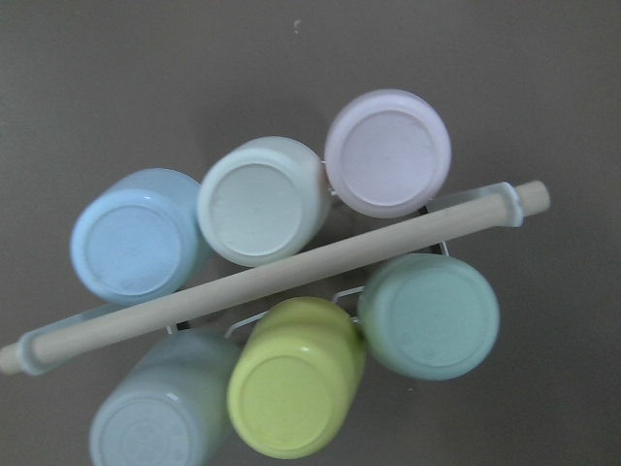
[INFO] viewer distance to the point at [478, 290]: 21.2 centimeters.
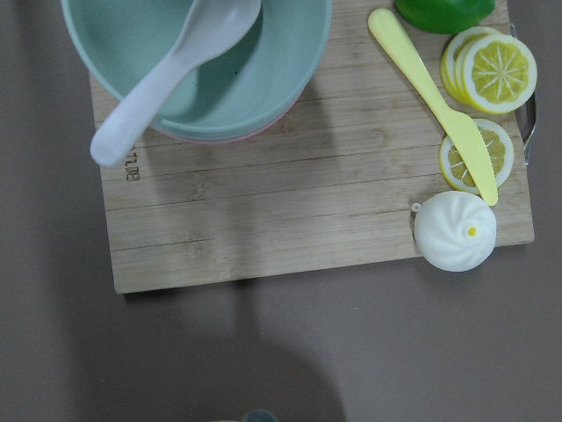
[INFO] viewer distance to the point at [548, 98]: 33.1 centimeters.
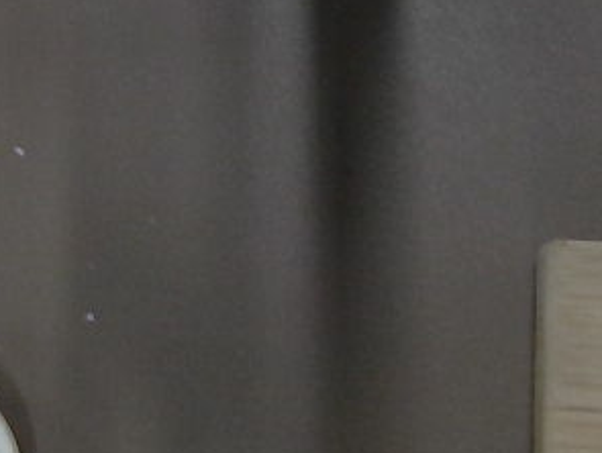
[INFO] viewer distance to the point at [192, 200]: 25.3 centimeters.
